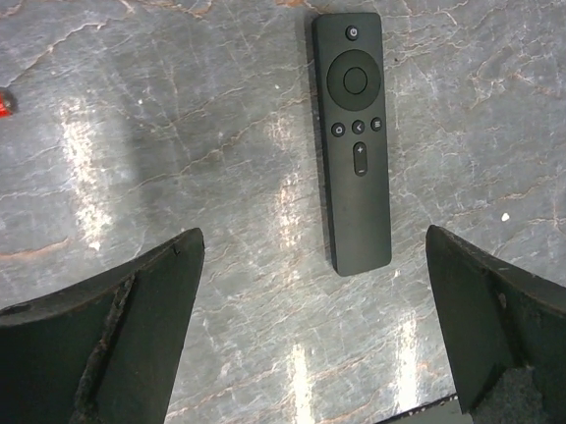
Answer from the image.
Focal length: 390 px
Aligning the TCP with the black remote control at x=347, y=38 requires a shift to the right.
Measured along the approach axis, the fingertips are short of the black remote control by 10.9 centimetres.
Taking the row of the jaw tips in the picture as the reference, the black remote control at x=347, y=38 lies above it.
